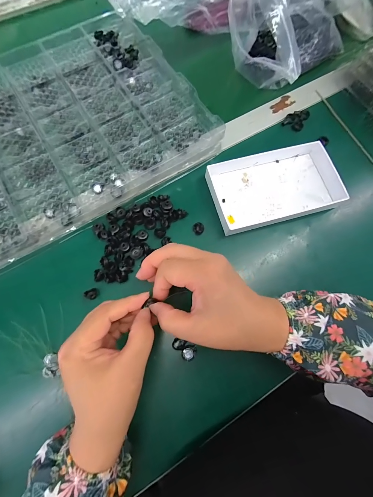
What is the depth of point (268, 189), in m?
0.310
